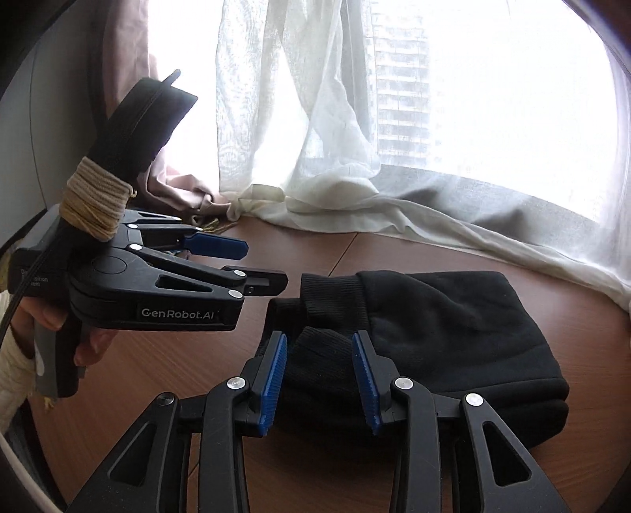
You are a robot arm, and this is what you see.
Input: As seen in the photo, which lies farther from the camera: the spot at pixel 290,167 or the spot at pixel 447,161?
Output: The spot at pixel 290,167.
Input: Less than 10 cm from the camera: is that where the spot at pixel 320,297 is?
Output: No.
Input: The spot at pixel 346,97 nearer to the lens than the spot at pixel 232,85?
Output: No.
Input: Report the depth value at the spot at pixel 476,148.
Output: 32.5 cm.
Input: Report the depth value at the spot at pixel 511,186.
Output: 32.9 cm.
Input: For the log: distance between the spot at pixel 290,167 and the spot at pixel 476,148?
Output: 37.6 cm.
